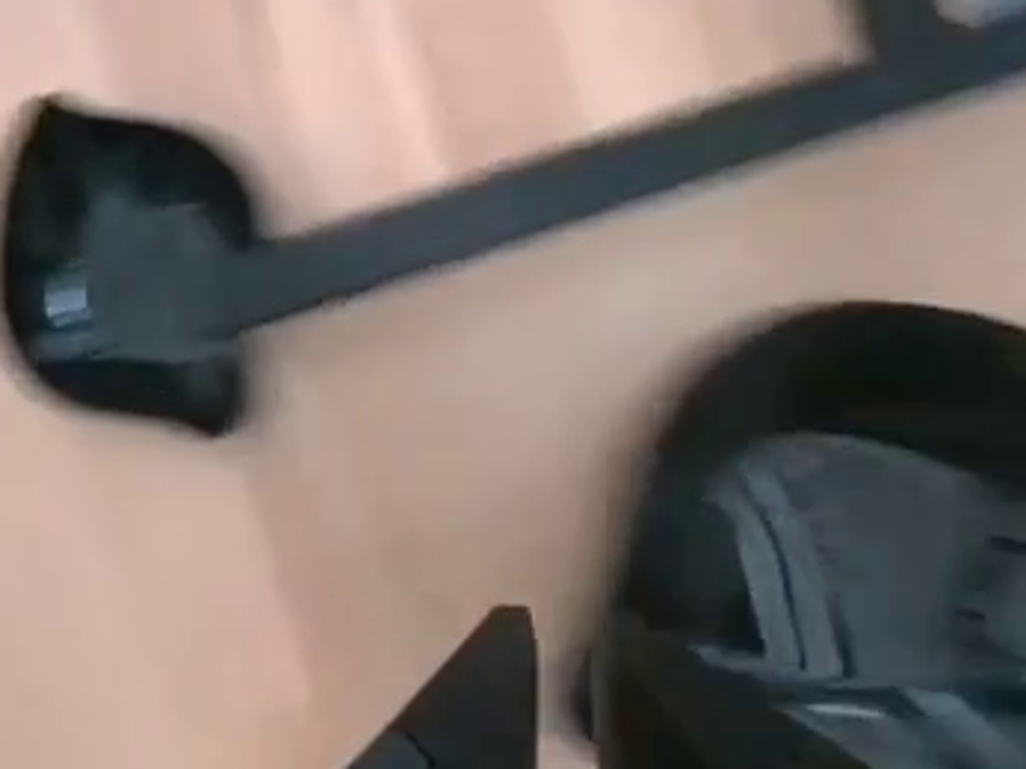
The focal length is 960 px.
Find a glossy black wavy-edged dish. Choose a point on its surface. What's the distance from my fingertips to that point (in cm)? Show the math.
Where the fingertips would meet: pixel (552, 673), depth ≈ 10.9 cm
Glossy black wavy-edged dish: pixel (131, 223), depth ≈ 28.4 cm
Ahead = object depth − fingertip depth = 28.4 − 10.9 = 17.5 cm
Right of the fingertips ≈ -10.8 cm
Down from the fingertips ≈ -10.3 cm
Straight-line distance = √(ahead² + right² + down²) = √(17.5² + (-10.8)² + (-10.3)²) = 23.0 cm
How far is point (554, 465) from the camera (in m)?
0.176
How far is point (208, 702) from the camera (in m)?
0.322
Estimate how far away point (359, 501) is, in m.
0.172
